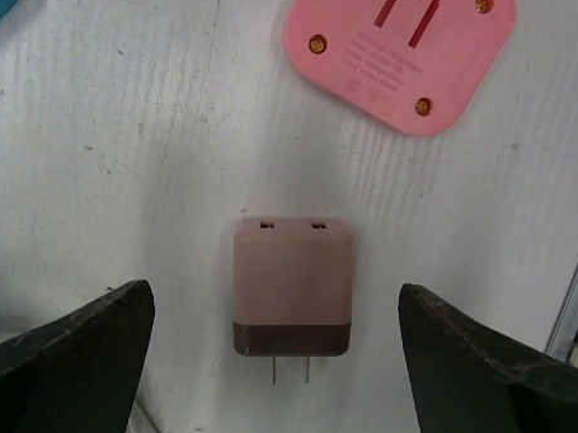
Estimate how far pixel column 253, row 108 lies from pixel column 145, row 6 in the physical scene. Give it in cm.
4.8 centimetres
Which is the closer of the two, pixel column 348, row 60 or pixel column 214, row 377?
Pixel column 348, row 60
Guess how far pixel column 214, row 164 is from the lens. Give it in cm.
18.1 centimetres
From where this photo was taken, how far away is pixel column 145, row 6 (cm)?
16.8 centimetres
Estimate how far pixel column 348, row 60 lies from pixel column 134, row 19 in the physical scene. Give it in cm.
7.3 centimetres
